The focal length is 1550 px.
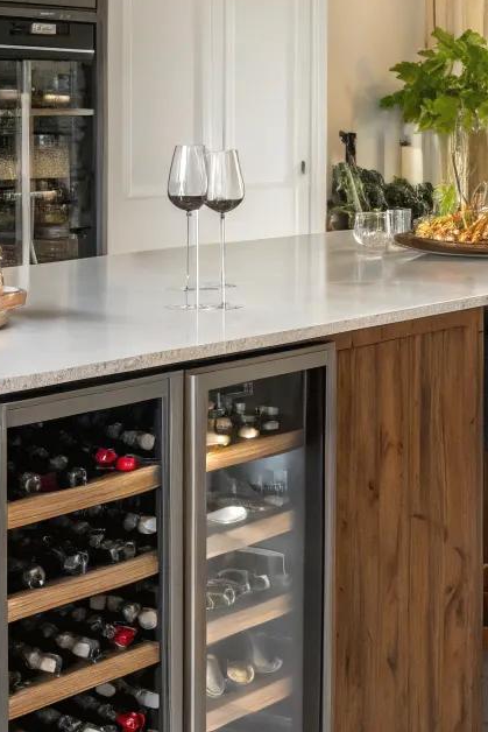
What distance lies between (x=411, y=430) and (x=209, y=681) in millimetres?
628

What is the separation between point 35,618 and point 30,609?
152 millimetres

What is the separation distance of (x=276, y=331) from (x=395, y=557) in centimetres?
61

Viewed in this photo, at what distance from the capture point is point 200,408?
7.46 ft

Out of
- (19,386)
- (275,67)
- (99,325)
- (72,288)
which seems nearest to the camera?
(19,386)

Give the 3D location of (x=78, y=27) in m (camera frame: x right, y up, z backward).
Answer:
(-0.58, 1.19, -5.41)

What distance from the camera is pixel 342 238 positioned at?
4535 millimetres

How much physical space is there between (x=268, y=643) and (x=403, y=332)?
597mm

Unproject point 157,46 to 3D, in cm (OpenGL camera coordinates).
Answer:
(-36, 135, -649)

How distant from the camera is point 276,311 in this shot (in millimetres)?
2659

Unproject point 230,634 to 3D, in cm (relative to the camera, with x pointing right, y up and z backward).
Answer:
(-2, -42, -247)

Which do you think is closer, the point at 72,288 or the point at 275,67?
the point at 72,288

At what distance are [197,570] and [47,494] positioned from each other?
1.03 feet

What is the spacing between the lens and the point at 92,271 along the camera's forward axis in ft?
11.5

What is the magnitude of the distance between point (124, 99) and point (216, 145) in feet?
2.28

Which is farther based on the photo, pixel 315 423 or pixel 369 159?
pixel 369 159

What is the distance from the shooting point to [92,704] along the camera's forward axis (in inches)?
89.5

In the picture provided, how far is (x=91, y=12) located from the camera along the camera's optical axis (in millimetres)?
5458

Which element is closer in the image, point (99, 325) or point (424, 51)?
point (99, 325)

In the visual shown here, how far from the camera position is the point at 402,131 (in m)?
8.06

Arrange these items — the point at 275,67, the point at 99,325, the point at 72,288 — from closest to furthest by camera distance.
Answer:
the point at 99,325, the point at 72,288, the point at 275,67

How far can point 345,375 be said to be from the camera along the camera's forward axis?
262cm

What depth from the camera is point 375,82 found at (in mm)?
7894
